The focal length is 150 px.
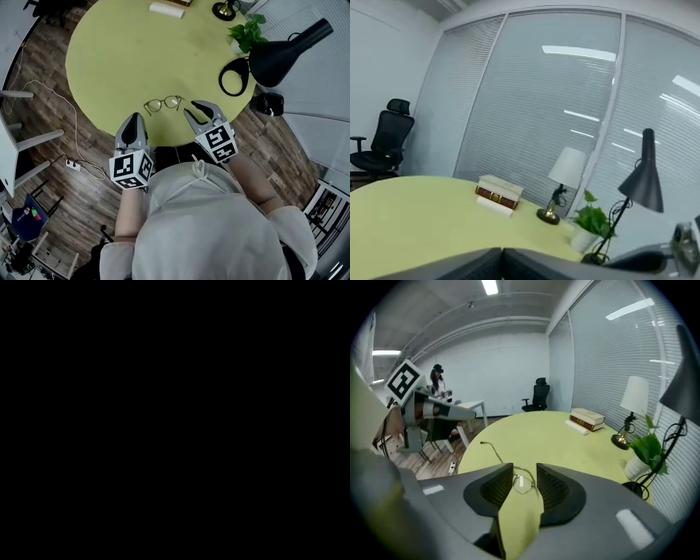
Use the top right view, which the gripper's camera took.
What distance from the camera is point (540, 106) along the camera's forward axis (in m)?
1.13

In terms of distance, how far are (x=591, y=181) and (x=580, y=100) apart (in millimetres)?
543

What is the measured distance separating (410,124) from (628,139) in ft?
7.16

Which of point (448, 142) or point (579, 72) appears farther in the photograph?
point (448, 142)

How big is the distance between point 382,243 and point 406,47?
2.46 metres

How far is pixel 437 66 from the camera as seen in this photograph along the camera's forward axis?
1758mm

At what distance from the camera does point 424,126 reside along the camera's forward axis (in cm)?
162.8

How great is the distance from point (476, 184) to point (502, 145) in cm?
41.7

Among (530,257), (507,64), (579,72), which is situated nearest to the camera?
(530,257)

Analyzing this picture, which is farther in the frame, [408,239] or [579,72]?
[579,72]

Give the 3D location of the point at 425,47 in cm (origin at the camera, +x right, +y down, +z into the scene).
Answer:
(-136.4, -143.8, 179.1)

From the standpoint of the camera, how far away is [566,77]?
1104 millimetres

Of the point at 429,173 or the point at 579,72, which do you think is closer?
the point at 579,72

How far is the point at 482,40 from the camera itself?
1.50m

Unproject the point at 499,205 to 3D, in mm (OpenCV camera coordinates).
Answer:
(-106, 281, 589)

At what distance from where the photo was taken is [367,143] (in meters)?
1.35

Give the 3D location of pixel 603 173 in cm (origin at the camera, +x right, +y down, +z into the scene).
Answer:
(50.7, 19.1, 90.1)

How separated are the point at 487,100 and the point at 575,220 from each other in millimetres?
1162

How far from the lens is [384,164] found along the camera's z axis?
1.20 metres

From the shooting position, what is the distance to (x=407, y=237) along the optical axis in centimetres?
23.8

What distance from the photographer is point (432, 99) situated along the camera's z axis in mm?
1659

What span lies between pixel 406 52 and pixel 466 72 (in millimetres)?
1119

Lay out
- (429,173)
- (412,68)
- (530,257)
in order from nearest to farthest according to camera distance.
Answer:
(530,257) < (429,173) < (412,68)
